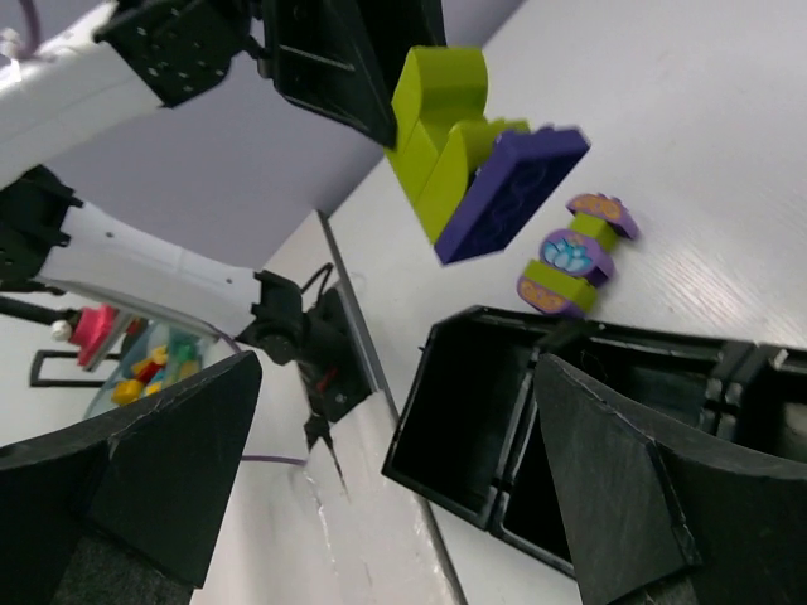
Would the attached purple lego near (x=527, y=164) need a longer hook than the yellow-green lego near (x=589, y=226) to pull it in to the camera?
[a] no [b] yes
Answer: [a] no
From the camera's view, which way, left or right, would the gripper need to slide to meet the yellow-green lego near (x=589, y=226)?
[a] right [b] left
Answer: [a] right
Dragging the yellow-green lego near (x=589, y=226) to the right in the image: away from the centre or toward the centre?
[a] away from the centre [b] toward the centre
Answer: [a] away from the centre
